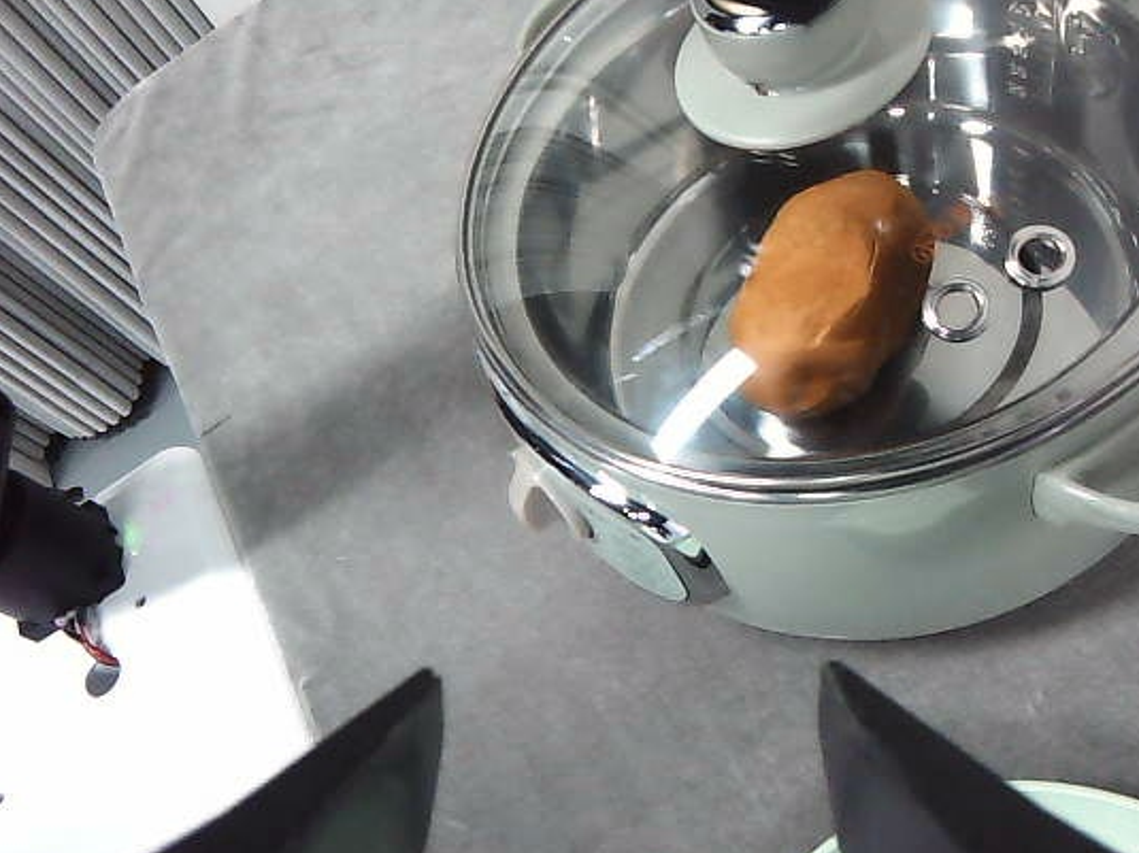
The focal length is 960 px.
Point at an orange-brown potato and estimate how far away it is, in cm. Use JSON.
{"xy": [829, 305], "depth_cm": 30.7}
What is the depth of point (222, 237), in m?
0.582
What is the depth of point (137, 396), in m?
1.788
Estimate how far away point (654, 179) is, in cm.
39.8
